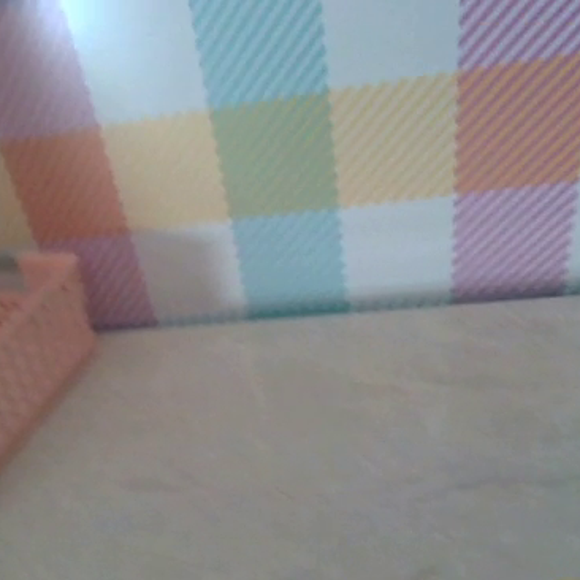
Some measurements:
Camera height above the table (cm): 27.9
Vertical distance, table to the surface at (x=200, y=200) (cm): 9.4
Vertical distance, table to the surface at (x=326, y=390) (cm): 0.0
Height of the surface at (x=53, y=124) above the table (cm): 16.8
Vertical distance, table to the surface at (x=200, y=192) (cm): 10.1
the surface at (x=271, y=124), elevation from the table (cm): 14.5
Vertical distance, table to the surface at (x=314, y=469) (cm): 0.0
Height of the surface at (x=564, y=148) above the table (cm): 10.1
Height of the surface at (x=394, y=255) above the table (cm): 2.9
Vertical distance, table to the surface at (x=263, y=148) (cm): 12.8
